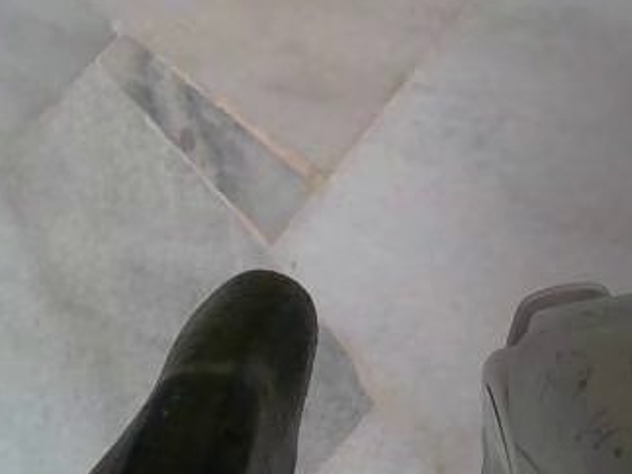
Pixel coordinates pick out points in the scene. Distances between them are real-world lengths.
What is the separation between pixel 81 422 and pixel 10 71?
0.27m

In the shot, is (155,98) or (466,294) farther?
(155,98)

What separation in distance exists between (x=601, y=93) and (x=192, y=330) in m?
0.52

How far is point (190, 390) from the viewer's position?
7.2 cm

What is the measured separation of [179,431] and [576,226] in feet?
1.63

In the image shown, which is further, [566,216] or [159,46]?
[159,46]

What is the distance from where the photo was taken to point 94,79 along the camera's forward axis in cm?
62.1

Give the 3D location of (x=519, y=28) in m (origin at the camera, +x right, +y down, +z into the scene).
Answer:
(0.148, -0.151, 0.570)

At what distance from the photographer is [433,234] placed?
1.781 feet

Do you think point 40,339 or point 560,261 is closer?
point 560,261

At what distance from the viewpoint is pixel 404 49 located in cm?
58.2

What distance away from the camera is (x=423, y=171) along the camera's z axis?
55.6 centimetres

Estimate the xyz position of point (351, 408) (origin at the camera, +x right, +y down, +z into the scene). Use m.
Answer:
(0.024, 0.115, 0.522)

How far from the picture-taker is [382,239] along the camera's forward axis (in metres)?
0.55

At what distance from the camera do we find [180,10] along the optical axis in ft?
2.04

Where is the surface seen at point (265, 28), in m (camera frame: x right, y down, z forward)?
(-0.035, -0.153, 0.606)

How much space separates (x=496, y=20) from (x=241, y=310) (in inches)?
20.87

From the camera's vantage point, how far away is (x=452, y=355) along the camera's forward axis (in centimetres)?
51.8

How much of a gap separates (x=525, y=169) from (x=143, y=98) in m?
0.28

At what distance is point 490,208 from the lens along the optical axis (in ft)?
1.77

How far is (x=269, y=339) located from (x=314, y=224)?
0.47 meters
